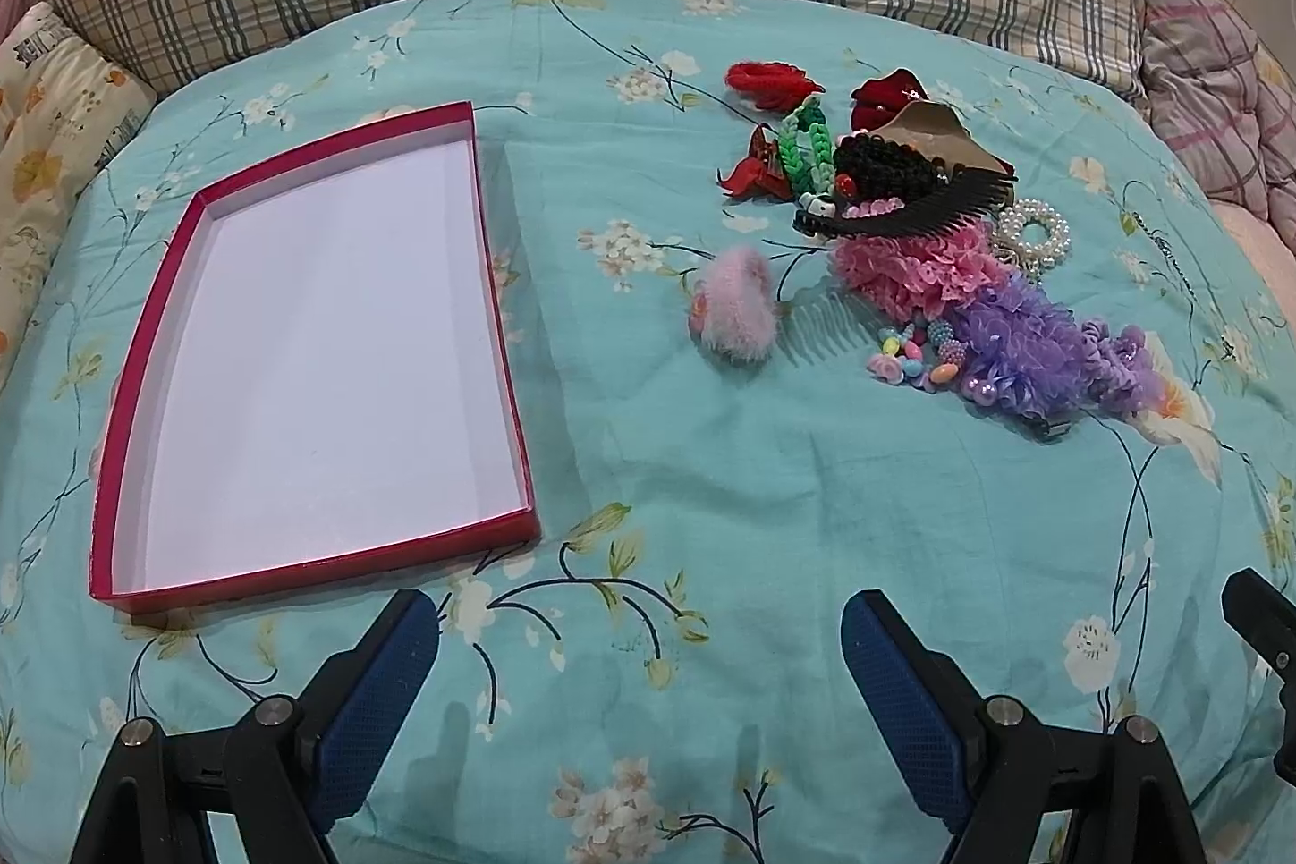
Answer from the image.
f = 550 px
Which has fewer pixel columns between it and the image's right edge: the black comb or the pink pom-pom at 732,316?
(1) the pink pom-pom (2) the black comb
2
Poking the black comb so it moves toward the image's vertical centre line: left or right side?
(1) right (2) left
1
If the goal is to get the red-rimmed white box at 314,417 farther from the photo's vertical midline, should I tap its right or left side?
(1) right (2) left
1
